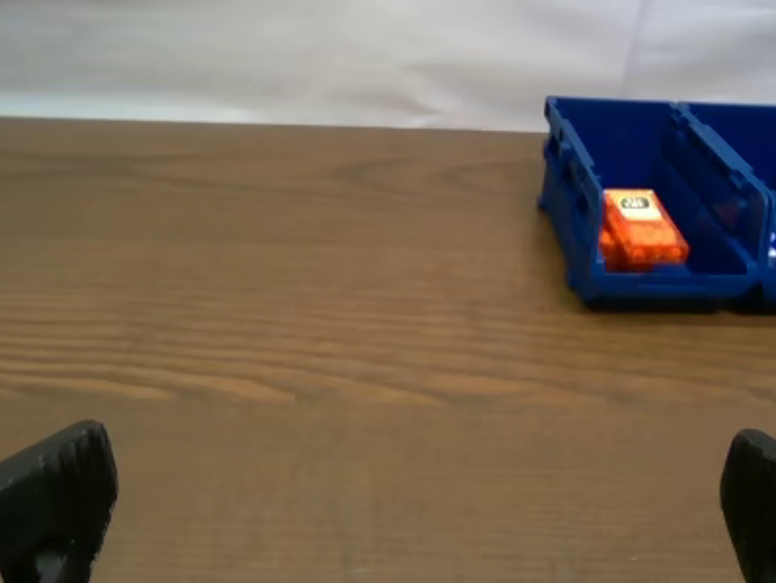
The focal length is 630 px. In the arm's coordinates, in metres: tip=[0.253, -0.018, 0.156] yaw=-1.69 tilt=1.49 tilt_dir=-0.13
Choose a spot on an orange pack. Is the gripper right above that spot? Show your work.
Orange pack: pixel (642, 242)
Spot straight below the gripper: below the picture
Gap right in the picture ≈ 0.131 m
Gap up in the picture ≈ 0.263 m
Picture right, in the arm's axes = (cos(yaw), sin(yaw)) = (cos(-1.69), sin(-1.69)) = (-0.119, -0.993)
Picture up, in the arm's axes = (-sin(yaw), cos(yaw)) = (0.993, -0.119)
Move = gap right × picture right + gap up × picture up = 0.131 × (-0.119, -0.993) + 0.263 × (0.993, -0.119) = (0.246, -0.161) m
New position = tip + move = (0.253, -0.018) + (0.246, -0.161) = (0.499, -0.179) m
Distance to move = √(0.246² + (-0.161)²) = 0.294 m
Lined up (within 0.02 m)? 0.294 ≥ 0.02, so no
